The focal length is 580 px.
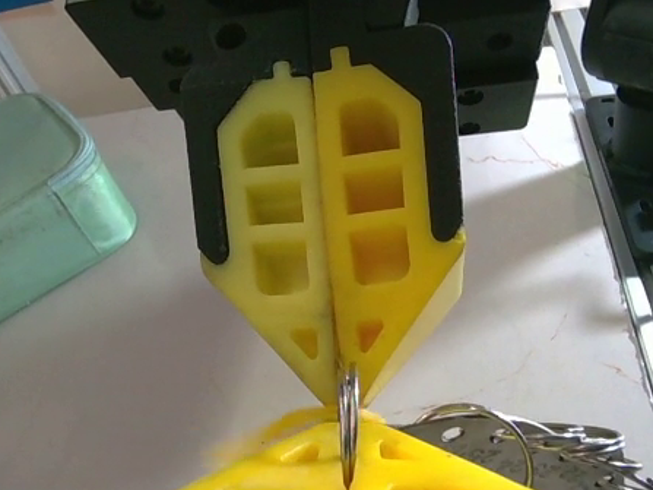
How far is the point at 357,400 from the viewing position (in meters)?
0.095

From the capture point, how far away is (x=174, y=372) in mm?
394

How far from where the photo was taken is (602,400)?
0.303m

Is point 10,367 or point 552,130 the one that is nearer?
point 10,367

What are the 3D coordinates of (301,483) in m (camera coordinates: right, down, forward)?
(-0.003, 0.030, 0.073)

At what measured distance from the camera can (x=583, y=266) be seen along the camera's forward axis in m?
0.372

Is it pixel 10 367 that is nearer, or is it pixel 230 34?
pixel 230 34

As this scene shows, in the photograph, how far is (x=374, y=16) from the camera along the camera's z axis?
0.338ft

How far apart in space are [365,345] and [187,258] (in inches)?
15.67

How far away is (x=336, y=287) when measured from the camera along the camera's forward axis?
0.342 feet

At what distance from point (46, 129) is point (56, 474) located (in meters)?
0.313

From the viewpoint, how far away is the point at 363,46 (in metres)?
0.103

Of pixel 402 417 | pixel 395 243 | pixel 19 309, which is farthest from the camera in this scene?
pixel 19 309

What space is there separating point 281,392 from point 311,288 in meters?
0.269

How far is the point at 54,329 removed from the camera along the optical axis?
0.458 m

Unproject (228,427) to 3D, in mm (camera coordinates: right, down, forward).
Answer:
(-59, 111, 350)

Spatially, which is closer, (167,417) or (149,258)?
(167,417)

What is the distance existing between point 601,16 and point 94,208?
40.7cm

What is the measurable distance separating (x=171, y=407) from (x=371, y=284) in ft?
1.003

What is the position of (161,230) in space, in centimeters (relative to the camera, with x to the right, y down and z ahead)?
(-14.9, -1.3, 52.3)

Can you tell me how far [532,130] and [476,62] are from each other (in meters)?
0.385

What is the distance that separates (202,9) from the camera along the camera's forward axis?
11.5 centimetres

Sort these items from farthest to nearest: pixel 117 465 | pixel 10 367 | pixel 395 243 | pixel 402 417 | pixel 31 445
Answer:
pixel 10 367
pixel 31 445
pixel 117 465
pixel 402 417
pixel 395 243
